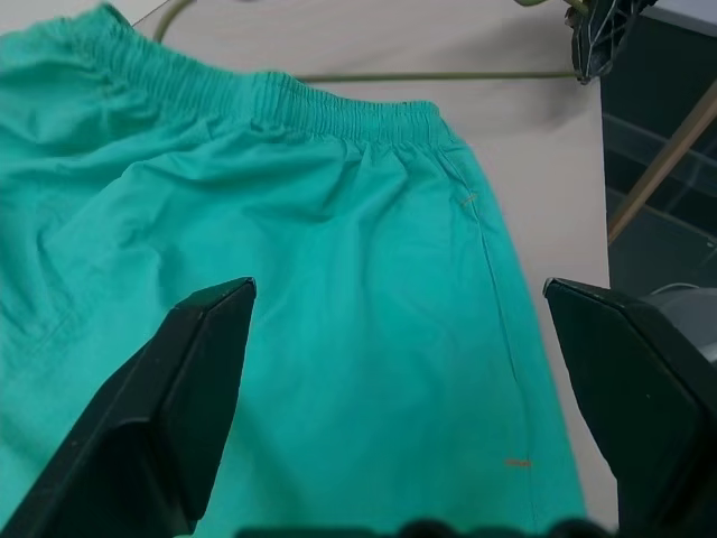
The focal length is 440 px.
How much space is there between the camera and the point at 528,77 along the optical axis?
33.3 centimetres

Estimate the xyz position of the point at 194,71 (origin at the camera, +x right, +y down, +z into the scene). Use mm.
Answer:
(-93, -115, 252)

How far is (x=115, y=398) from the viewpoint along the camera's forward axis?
2.44 inches

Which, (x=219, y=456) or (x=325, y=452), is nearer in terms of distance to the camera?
(x=219, y=456)

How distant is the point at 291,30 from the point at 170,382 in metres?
0.370

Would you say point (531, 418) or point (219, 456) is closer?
point (219, 456)

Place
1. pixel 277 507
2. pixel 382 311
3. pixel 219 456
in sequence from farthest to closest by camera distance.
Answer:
pixel 382 311 → pixel 277 507 → pixel 219 456

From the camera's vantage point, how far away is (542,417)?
0.175 meters

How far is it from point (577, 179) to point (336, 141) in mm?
148

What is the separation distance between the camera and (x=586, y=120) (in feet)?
0.996

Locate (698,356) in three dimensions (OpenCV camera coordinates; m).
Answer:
(0.052, 0.013, 0.066)

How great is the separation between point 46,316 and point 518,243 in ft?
0.740

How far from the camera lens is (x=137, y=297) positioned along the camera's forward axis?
0.187 m

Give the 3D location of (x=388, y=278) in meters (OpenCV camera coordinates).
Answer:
(0.015, 0.003, 0.210)

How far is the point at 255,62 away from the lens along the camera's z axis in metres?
0.332

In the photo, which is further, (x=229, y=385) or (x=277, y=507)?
(x=277, y=507)

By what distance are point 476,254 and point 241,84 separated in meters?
0.165

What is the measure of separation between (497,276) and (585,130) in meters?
0.157

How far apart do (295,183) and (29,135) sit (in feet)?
0.482

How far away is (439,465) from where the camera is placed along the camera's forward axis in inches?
6.42

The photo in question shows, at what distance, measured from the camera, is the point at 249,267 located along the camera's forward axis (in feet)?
0.672

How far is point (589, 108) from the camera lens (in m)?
0.313

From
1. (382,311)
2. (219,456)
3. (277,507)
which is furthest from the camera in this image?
(382,311)
